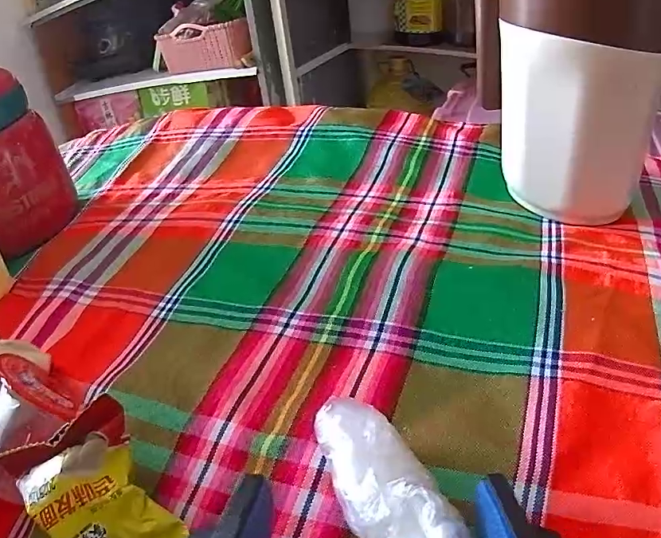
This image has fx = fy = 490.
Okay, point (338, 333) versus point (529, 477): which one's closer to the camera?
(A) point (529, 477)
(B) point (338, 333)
A
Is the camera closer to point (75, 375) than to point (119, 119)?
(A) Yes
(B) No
A
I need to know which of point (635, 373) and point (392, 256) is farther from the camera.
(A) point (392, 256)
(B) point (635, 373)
A
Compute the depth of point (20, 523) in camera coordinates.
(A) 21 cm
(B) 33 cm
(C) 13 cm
C
